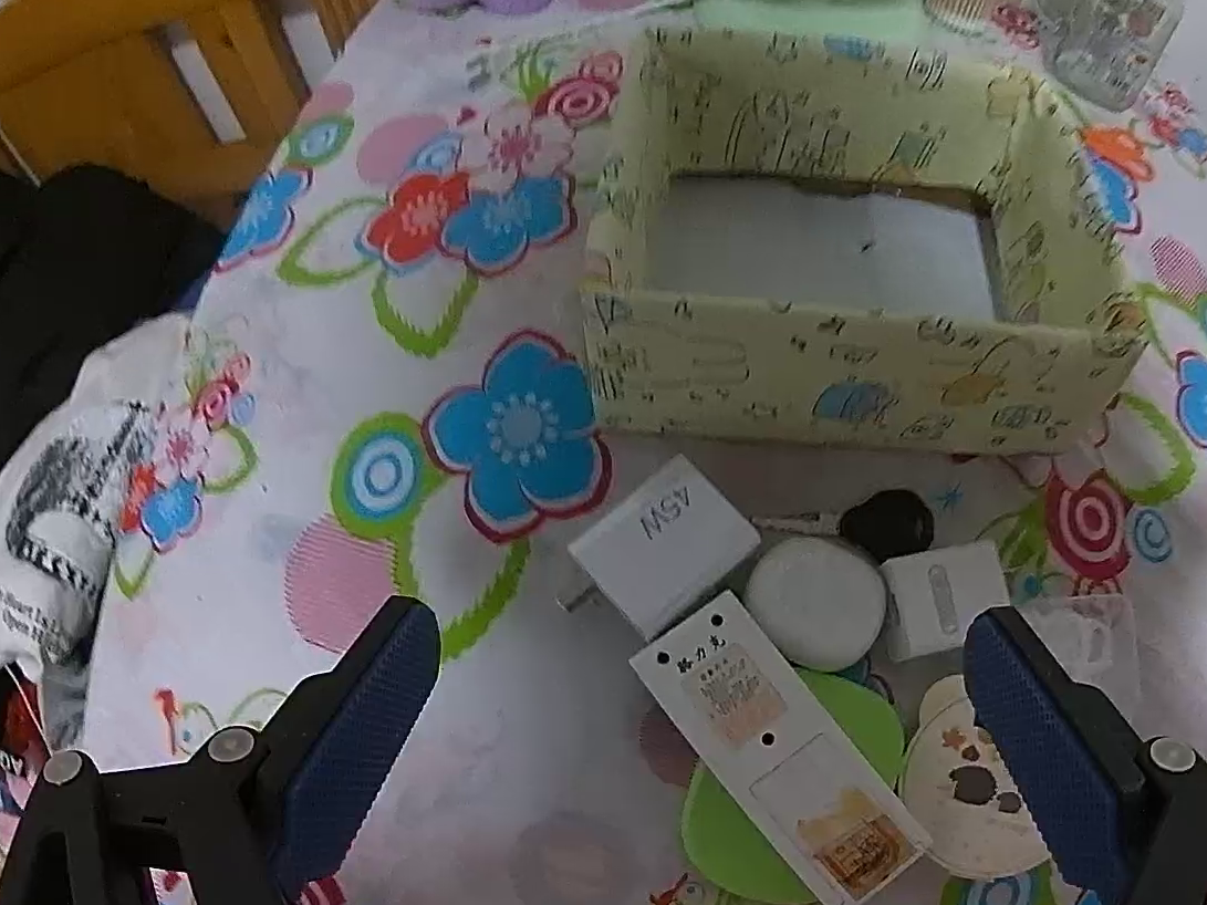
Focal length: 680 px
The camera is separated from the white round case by 0.240 metres.
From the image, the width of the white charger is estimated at 0.056 metres.
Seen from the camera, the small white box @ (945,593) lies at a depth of 0.234 metres.
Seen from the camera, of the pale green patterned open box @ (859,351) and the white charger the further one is the white charger.
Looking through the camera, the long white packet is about 0.204 metres away.
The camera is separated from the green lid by 0.210 metres.
